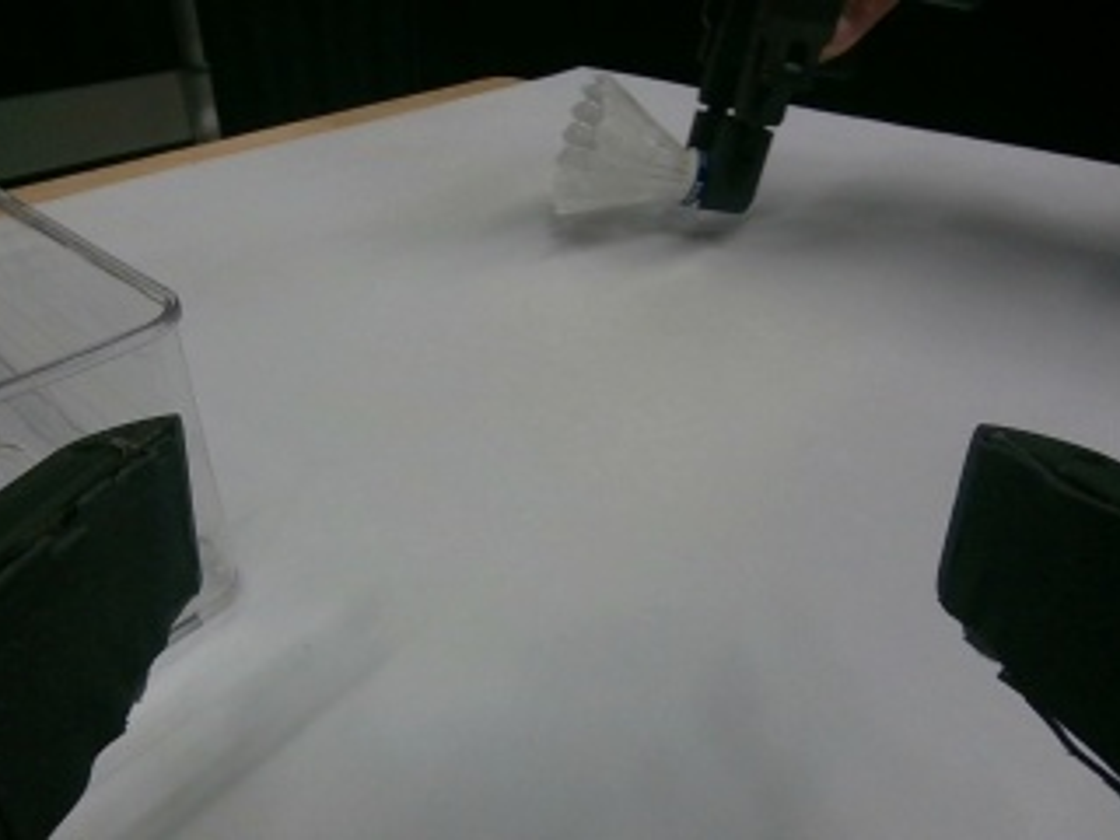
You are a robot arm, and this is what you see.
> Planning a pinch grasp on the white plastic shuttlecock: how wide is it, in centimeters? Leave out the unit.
5.3
